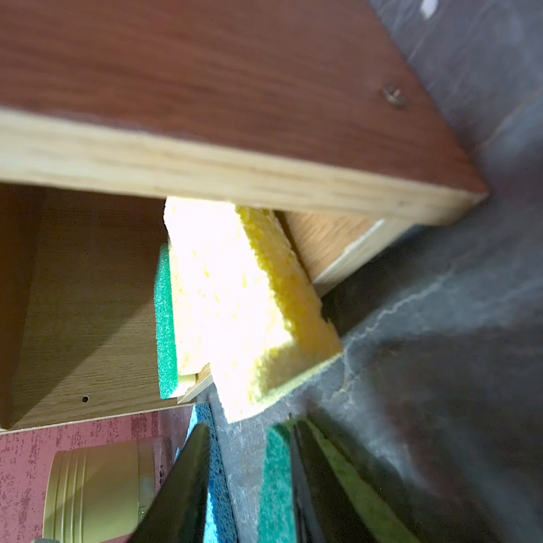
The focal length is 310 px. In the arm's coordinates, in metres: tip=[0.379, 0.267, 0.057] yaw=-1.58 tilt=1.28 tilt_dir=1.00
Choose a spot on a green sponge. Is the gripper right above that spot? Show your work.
Green sponge: pixel (364, 498)
Spot straight below the gripper: (353, 418)
Error right in the picture ≈ 0.011 m
Error up in the picture ≈ -0.018 m
Picture right, in the arm's axes = (cos(yaw), sin(yaw)) = (cos(-1.58), sin(-1.58)) = (-0.009, -1.000)
Picture up, in the arm's axes = (-sin(yaw), cos(yaw)) = (1.000, -0.009)
Move = error right · picture right + error up · picture up = 0.011 · (-0.009, -1.000) + (-0.018) · (1.000, -0.009) = (-0.018, -0.011) m
Goal = tip + move = (0.379, 0.267) + (-0.018, -0.011) = (0.361, 0.256) m
Distance to move = √((-0.018)² + (-0.011)²) = 0.021 m
Lined up (within 0.02 m)? 0.021 ≥ 0.02, so no
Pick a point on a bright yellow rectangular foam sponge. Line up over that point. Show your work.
Bright yellow rectangular foam sponge: pixel (267, 342)
Spot straight below the gripper: (353, 418)
Error right in the picture ≈ 0.006 m (measured parallel to the ground, though from here the point appears left of the landing spot)
Error up in the picture ≈ 0.028 m
Picture right, in the arm's axes = (cos(yaw), sin(yaw)) = (cos(-1.58), sin(-1.58)) = (-0.009, -1.000)
Picture up, in the arm's axes = (-sin(yaw), cos(yaw)) = (1.000, -0.009)
Move = error right · picture right + error up · picture up = 0.006 · (-0.009, -1.000) + 0.028 · (1.000, -0.009) = (0.028, -0.006) m
Goal = tip + move = (0.379, 0.267) + (0.028, -0.006) = (0.407, 0.261) m
Distance to move = √(0.028² + (-0.006)²) = 0.029 m
Lined up before the move (within 0.02 m)? 0.029 ≥ 0.02, so no
